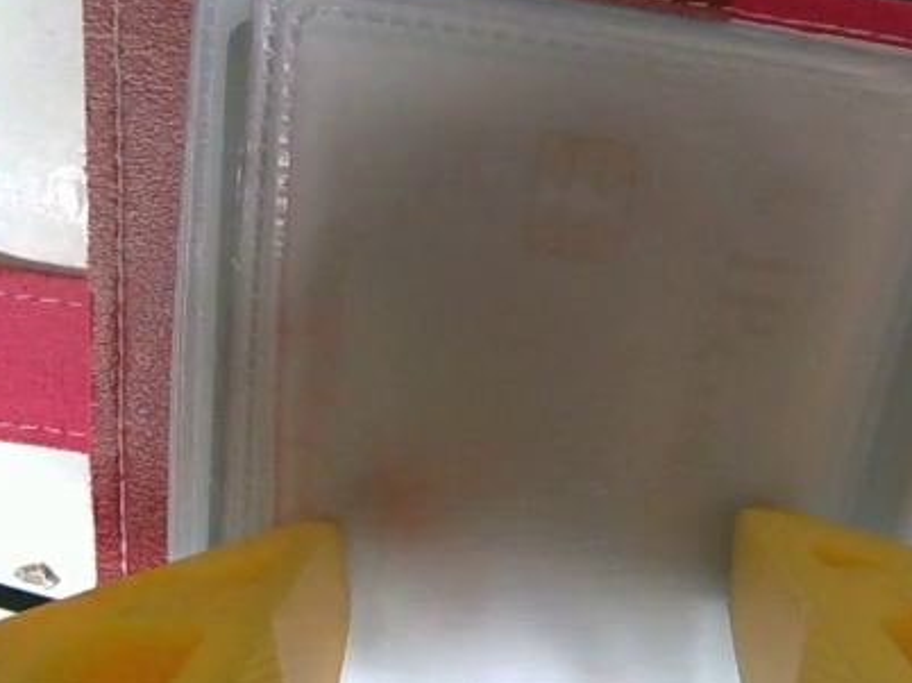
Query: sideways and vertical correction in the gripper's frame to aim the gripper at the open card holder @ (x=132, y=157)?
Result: left by 0.040 m, up by 0.040 m
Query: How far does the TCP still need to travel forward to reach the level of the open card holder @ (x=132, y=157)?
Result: 0.015 m
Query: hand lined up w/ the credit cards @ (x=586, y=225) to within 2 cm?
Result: no
